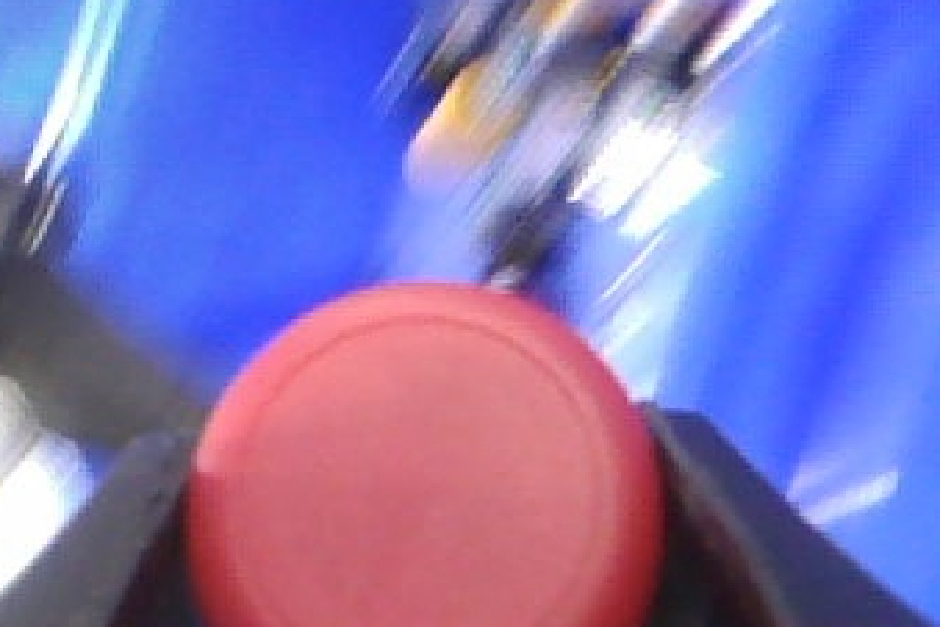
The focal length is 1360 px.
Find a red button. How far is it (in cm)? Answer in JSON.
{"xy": [422, 503], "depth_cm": 10.0}
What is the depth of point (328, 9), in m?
0.63
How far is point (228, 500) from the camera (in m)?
0.10
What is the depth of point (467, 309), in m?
0.11
